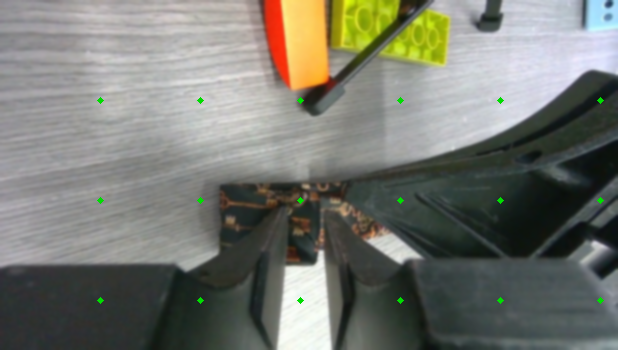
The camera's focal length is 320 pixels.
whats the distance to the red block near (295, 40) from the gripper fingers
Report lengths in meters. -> Estimated at 0.080 m.
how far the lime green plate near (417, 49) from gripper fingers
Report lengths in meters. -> The gap is 0.140 m.
